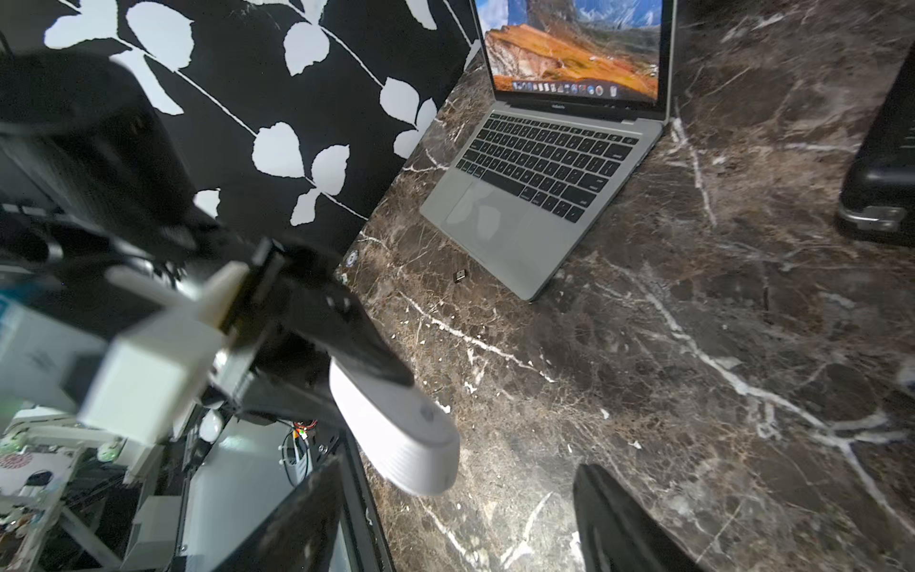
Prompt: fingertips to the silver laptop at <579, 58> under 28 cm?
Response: nope

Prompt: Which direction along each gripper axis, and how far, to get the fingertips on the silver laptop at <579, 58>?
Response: right: 13.7 cm, up: 14.8 cm, forward: 36.6 cm

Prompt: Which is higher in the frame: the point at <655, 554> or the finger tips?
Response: the finger tips

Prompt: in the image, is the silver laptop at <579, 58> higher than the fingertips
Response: yep

